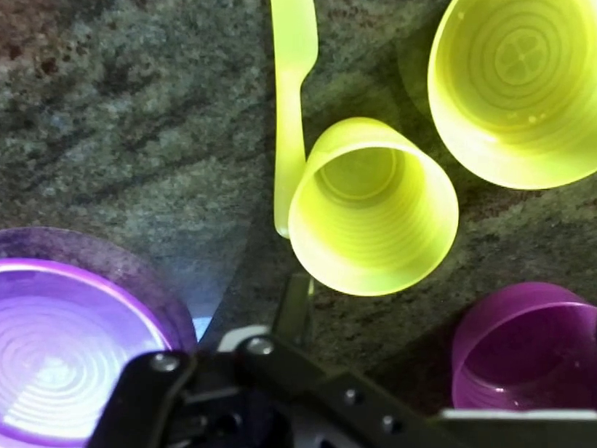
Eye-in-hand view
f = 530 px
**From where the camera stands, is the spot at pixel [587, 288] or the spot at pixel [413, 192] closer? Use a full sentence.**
From the camera's viewpoint, the closer of the spot at pixel [587, 288] and the spot at pixel [413, 192] is the spot at pixel [413, 192].

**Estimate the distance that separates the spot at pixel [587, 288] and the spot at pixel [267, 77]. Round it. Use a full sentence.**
The distance from the spot at pixel [587, 288] to the spot at pixel [267, 77] is 26 cm.

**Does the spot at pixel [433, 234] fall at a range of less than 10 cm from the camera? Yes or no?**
no

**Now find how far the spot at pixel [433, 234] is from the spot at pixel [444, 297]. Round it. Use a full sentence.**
The spot at pixel [444, 297] and the spot at pixel [433, 234] are 11 cm apart.

